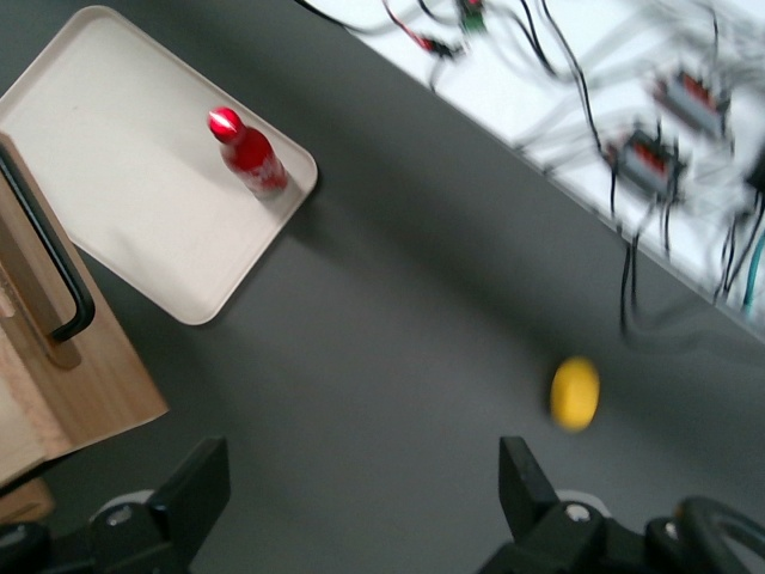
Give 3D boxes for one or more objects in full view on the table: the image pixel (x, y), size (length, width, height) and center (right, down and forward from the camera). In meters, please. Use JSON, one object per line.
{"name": "yellow oval object", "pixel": [575, 388], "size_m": [0.090, 0.051, 0.047], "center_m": [0.238, 0.133, 0.580]}

